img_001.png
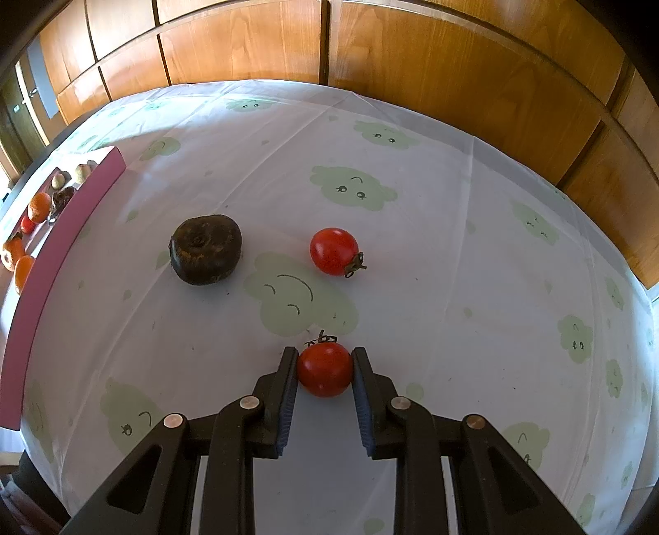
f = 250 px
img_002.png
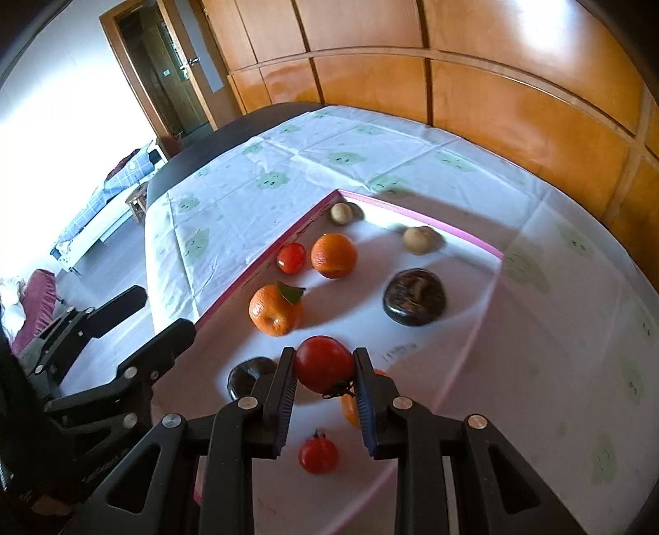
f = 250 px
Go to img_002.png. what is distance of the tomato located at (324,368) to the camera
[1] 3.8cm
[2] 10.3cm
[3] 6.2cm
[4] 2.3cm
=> [2]
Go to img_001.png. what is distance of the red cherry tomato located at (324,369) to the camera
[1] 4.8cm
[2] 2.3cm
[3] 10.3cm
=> [3]
